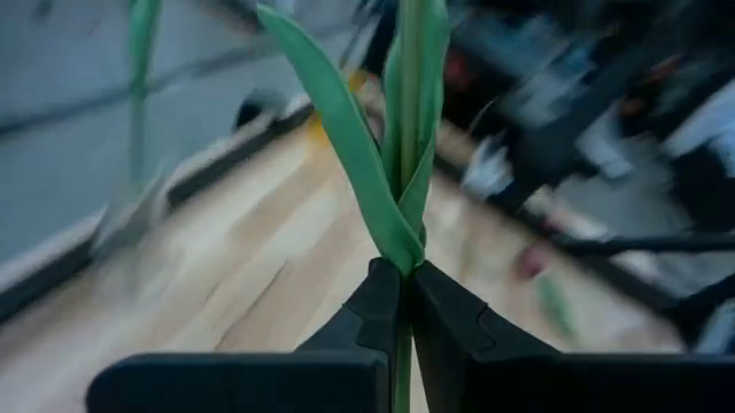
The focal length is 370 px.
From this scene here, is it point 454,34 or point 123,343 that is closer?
point 123,343

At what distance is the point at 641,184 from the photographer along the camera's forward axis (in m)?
3.870

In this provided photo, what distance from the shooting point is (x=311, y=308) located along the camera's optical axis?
38.4 centimetres

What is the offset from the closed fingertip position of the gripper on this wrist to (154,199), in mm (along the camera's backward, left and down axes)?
(-149, 161, -27)

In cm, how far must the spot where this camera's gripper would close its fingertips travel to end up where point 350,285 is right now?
32.3

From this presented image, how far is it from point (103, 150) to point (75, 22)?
1.007 meters

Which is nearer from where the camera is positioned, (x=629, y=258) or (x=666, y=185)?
(x=629, y=258)

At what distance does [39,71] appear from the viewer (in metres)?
1.590

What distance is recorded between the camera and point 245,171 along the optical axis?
477 mm

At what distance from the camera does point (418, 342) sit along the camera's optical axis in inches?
3.49

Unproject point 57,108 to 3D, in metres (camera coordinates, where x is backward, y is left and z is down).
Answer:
(-1.497, 1.273, -0.413)

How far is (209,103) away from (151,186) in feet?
6.167

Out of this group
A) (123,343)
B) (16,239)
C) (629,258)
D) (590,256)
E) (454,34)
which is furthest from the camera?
(16,239)

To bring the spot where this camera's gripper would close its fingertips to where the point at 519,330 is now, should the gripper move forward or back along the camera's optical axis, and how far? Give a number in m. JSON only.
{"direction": "back", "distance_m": 0.045}

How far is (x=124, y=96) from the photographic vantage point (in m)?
1.697

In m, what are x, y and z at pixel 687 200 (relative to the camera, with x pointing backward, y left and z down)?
(-3.628, -3.121, -0.096)

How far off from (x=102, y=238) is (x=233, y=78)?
2102mm

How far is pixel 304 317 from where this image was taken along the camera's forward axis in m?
0.374

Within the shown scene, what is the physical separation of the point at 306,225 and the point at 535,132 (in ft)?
1.238

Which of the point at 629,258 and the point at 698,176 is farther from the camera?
the point at 698,176

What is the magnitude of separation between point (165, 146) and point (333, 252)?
1.468 meters

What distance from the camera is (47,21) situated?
182.9 centimetres

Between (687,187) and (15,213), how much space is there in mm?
5015

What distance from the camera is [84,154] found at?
1407 millimetres

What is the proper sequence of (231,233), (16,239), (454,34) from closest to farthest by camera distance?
(231,233) → (454,34) → (16,239)

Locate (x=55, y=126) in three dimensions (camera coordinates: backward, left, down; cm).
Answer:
(-143.8, 123.3, -32.5)

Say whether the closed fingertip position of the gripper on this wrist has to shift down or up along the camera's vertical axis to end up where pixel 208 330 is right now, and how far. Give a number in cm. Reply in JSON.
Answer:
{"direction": "down", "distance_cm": 8.8}
